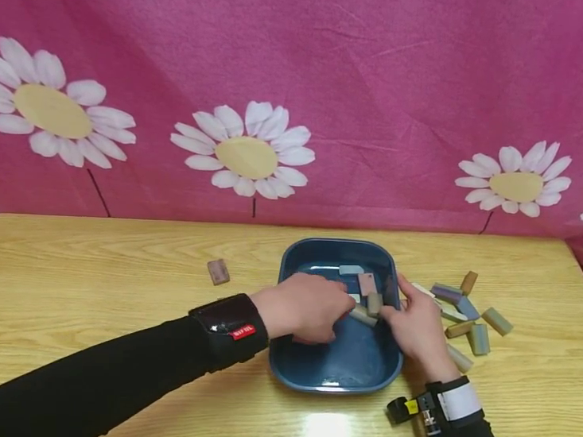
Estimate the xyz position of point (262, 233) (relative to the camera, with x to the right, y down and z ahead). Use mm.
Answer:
(-48, 28, 692)

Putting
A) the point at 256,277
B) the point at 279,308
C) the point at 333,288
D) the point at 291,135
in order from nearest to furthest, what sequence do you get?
1. the point at 279,308
2. the point at 333,288
3. the point at 291,135
4. the point at 256,277

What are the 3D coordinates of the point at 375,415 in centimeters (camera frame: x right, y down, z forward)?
(10.4, 27.6, 47.7)

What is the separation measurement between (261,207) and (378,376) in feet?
1.095

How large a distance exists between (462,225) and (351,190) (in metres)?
0.230

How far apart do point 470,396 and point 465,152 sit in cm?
35.4

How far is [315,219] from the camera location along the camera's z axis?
0.676 m

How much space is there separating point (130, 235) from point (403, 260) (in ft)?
1.473

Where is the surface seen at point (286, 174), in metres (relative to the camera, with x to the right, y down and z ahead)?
(-0.006, -0.068, 0.578)

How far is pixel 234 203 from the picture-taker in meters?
0.651

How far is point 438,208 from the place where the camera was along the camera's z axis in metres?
0.647

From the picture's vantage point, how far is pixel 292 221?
683mm

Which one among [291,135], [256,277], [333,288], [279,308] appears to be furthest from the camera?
[256,277]

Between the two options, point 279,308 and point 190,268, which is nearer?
point 279,308

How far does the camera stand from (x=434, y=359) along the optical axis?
1.425ft

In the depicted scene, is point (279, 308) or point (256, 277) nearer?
point (279, 308)

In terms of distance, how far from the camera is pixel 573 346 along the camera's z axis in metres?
0.529

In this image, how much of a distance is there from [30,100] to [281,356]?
18.06 inches

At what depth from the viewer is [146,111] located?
1.697 feet

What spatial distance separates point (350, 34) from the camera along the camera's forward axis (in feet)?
1.419

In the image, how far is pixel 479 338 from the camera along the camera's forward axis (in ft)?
1.716

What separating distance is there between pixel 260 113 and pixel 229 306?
26.2 cm

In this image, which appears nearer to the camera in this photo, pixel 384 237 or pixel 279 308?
pixel 279 308
